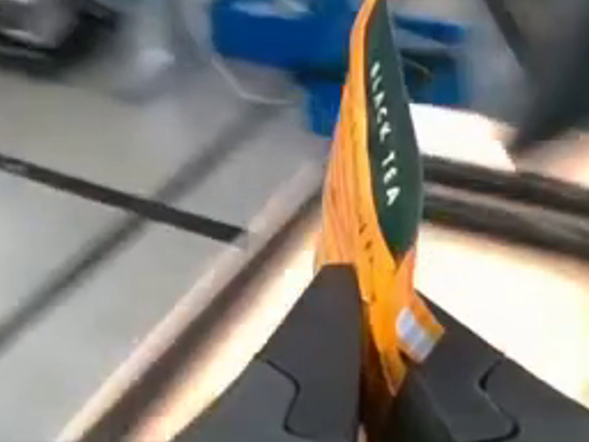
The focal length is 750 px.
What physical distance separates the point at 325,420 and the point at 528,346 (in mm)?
479

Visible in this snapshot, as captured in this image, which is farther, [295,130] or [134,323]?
[295,130]

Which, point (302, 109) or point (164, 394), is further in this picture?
point (302, 109)

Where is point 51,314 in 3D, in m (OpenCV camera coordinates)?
(-0.597, 0.227, 1.844)

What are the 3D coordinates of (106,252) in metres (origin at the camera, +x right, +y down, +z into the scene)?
(-0.510, 0.082, 2.035)

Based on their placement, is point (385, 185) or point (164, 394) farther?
point (164, 394)

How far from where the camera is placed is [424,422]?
7.0cm

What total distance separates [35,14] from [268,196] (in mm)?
1370

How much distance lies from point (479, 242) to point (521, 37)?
395 mm

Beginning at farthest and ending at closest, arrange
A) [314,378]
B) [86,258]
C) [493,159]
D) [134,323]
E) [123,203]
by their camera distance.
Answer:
1. [123,203]
2. [86,258]
3. [134,323]
4. [493,159]
5. [314,378]

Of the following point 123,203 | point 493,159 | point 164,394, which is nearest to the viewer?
point 164,394

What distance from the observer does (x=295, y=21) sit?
8.843ft

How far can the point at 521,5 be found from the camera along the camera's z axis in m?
0.22

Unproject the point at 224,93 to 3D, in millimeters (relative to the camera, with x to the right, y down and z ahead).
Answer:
(-261, -478, 2754)

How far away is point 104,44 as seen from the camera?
3.21 m

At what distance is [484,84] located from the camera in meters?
2.26

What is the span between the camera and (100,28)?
315.7cm

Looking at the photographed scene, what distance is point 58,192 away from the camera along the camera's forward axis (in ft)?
7.55

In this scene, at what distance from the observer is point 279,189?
2.20m

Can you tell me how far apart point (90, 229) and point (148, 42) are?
4.343ft

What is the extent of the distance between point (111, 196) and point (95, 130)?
0.45 meters

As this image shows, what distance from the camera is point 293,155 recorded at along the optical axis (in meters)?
2.36

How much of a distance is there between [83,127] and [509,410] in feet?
8.84
